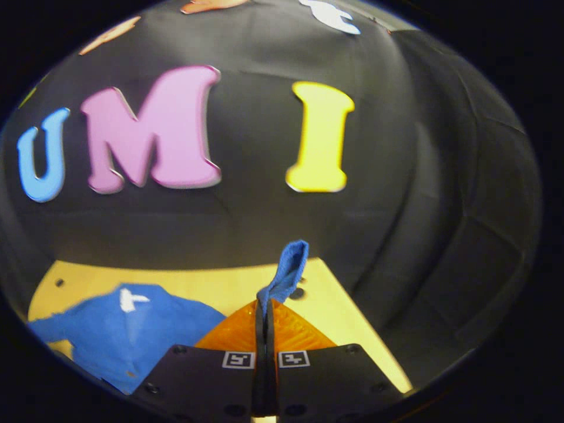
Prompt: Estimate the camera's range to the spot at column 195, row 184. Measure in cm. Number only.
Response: 39.2

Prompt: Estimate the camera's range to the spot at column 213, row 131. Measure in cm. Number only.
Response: 34.8

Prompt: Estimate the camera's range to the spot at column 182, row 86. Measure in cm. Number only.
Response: 26.9

